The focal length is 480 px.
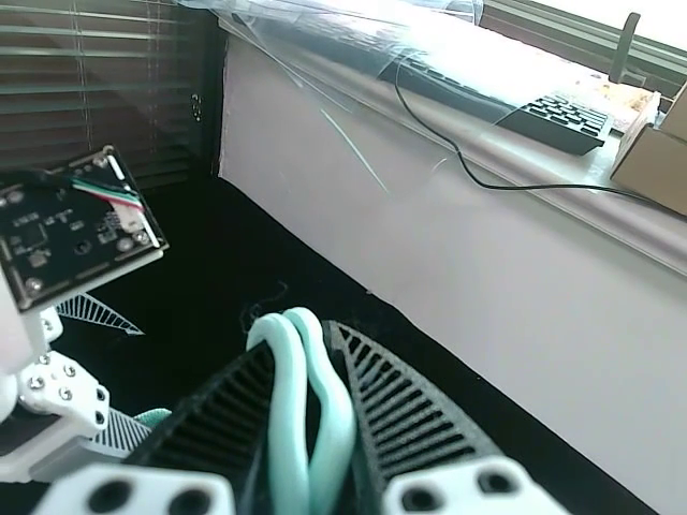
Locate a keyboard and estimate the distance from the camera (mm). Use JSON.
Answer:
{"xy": [546, 113], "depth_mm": 420}

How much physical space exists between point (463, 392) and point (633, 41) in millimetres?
496

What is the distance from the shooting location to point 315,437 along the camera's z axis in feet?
0.32

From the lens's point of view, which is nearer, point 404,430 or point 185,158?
point 404,430

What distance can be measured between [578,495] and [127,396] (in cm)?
45.8

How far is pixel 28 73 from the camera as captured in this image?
0.58 meters

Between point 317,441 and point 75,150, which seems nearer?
point 317,441

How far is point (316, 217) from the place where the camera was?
0.69 m

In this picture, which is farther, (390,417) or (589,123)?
(589,123)

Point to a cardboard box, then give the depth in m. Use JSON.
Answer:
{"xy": [657, 161], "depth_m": 0.348}

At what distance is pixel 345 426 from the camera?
0.314ft

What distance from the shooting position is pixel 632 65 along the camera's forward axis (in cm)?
62.8

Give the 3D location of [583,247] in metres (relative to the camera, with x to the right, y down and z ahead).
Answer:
(0.196, -0.009, 0.420)

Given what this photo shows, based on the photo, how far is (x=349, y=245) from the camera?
656 millimetres

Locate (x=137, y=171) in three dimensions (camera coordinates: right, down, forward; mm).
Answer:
(-344, -137, 765)

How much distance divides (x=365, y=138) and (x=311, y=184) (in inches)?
5.57

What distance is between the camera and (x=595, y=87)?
0.62 m

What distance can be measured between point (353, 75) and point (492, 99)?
142 millimetres

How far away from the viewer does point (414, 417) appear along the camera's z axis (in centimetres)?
9.2
